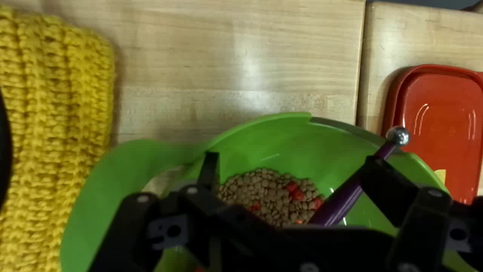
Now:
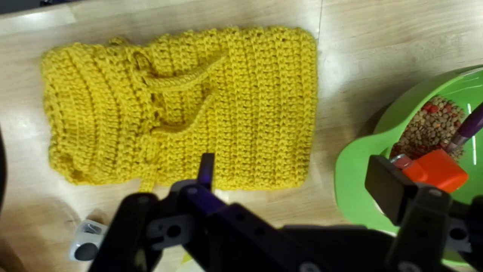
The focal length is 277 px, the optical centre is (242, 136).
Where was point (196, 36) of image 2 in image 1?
out of view
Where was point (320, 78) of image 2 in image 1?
[125, 116]
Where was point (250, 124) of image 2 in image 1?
out of view
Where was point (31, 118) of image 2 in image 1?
out of view
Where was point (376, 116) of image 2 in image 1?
hidden
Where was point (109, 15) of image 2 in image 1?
out of view
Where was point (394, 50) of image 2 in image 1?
[243, 98]
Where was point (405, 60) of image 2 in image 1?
[256, 115]
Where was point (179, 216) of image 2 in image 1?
on the gripper
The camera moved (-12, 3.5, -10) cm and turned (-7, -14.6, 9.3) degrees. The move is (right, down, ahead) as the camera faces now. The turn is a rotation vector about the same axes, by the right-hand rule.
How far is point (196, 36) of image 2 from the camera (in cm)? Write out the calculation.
Same point in image 1: out of view, so can't triangulate
Estimated depth ≈ 27.4 cm
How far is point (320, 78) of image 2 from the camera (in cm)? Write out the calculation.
Same point in image 1: (125, 116)
Lens distortion: small
Corrected for the turn = (125, 116) rotated by (7, 14.6, -9.3) degrees = (196, 97)
Shift in x = 196 - 320 = -124 px
Pixels from centre = 196 - 242 = -46 px
Depth = (focal length × move right - pixels from centre × move ahead) / shift = (277 × (-12) - (-46) × (-10)) / (-124) = (-3324 - 460) / (-124) = -3784 / (-124) = 30.5 cm
